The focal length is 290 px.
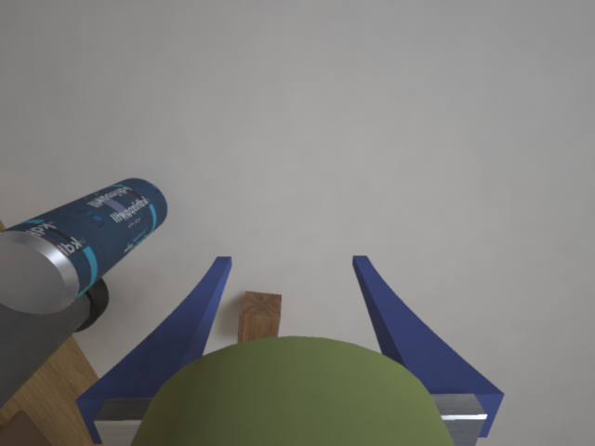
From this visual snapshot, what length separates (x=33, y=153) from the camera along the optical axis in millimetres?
259

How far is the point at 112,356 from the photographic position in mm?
349

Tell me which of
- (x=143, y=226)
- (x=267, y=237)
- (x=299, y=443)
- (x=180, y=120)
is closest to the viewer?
(x=299, y=443)

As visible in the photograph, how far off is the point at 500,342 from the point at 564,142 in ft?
0.786

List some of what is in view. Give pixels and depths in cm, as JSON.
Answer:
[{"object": "block", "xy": [259, 316], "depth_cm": 28.2}, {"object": "can", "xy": [75, 244], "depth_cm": 16.3}]

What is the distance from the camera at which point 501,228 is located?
0.971 ft

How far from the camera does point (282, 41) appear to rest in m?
0.231

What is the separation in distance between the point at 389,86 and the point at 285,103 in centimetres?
9.0

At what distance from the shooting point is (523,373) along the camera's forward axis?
0.374m

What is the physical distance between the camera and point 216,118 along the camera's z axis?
0.825 feet

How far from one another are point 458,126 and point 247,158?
19.4 cm

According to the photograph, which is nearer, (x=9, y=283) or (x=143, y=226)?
(x=9, y=283)

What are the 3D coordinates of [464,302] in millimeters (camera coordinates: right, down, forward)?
(193, 92, 330)

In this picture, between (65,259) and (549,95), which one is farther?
(549,95)

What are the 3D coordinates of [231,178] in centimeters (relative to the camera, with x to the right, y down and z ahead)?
(-6.2, -4.2, 27.1)

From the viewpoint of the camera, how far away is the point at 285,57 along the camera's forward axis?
235 mm

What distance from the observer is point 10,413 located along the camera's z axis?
62.09 inches

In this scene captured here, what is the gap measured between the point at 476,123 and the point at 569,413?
0.450 m
